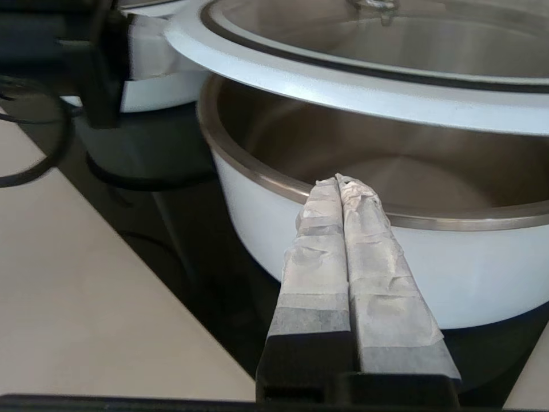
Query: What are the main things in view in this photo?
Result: Pots, a glass lid, taped gripper fingers, a dark glossy surface, a pale countertop
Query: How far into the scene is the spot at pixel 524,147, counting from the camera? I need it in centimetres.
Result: 29.9 cm
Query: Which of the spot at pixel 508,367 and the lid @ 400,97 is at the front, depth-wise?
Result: The lid @ 400,97
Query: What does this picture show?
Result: Taped gripper fingers reach toward the rim of an open white pot, with a glass lid held above it and another pot behind.
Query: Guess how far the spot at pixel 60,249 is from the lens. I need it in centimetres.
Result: 34.2 cm
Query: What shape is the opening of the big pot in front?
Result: Round
